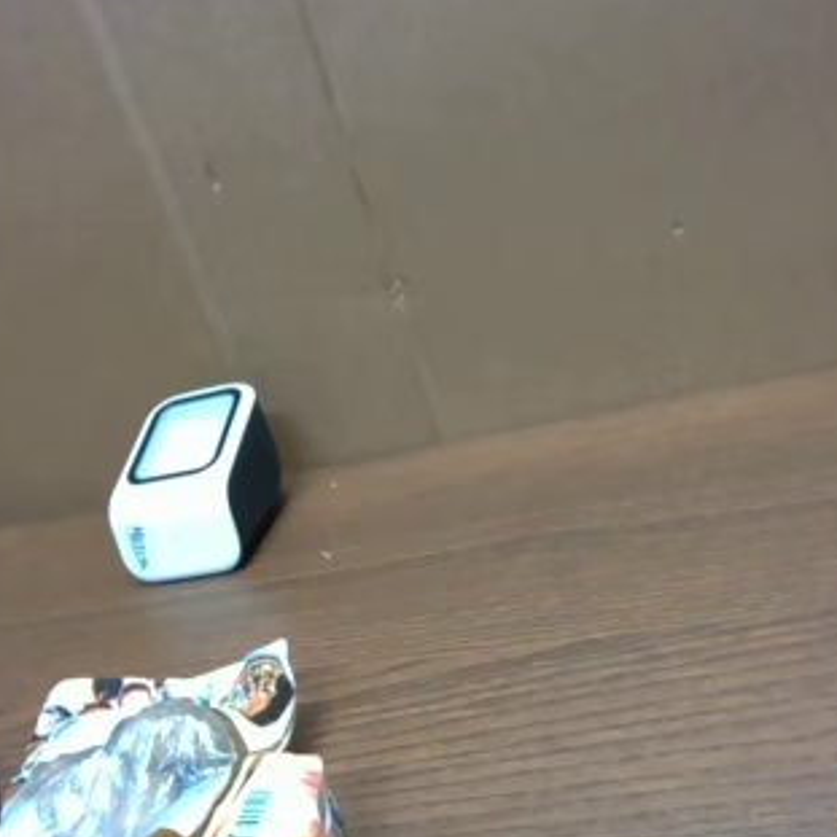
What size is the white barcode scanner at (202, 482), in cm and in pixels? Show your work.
Physical size ≈ 11.5 cm
Edges: (111, 501), (277, 467)
Size in pixels = √((277 − 111)² + (501 − 467)²) = 169 px
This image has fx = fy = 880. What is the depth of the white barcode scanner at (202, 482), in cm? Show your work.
Distance from the camera = focal length × physical size / size in pixels = 880 × 11.5 / 169 = 59.9 cm
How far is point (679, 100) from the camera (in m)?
0.530
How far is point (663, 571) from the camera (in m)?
0.438
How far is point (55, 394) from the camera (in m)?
0.715
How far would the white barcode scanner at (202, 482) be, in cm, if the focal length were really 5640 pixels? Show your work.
Distance from the camera = focal length × physical size / size in pixels = 5640 × 11.5 / 169 = 383.8 cm
